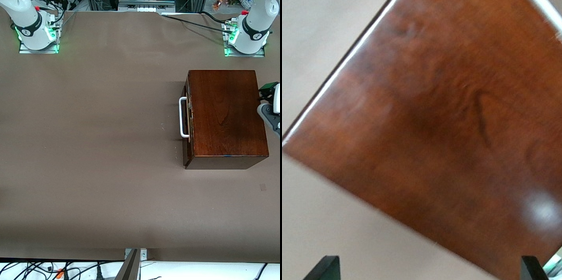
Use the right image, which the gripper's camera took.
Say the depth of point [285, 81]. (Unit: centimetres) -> 46.6 centimetres.
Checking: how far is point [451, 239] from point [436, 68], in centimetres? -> 19.0 centimetres.
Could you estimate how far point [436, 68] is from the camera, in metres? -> 0.288 metres.
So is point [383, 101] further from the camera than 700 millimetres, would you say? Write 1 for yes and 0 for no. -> 0
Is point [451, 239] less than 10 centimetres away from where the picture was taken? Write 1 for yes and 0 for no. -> 0
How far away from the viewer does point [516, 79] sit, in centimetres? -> 30.4 centimetres.
